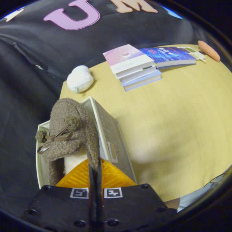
- Depth of the table at (187, 122) from the viewer? Roughly is fine. Tell me briefly.
- The camera is 291 mm from the table at (187, 122).
- Please compare the spot at pixel (178, 114) and the spot at pixel (114, 176) and say which is nearer to the camera. Tell me briefly.
- The spot at pixel (114, 176) is in front.
- How long would a straight line from the table at (187, 122) to the spot at pixel (178, 114) be? Roughly is fine. Tell me briefly.
- They're about 45 mm apart.
- Judging from the image, how far is the spot at pixel (10, 147) from the spot at pixel (114, 181)? Roughly is fine. Tell me briefly.
- About 544 mm apart.
- Of the spot at pixel (139, 66) and the spot at pixel (25, 131), which has the smaller depth? Tell me briefly.
- The spot at pixel (139, 66) is in front.
- Measure the spot at pixel (91, 58) to the spot at pixel (114, 176), straight line. Roughly is fine. Tell me briefly.
- Around 842 mm, point to point.
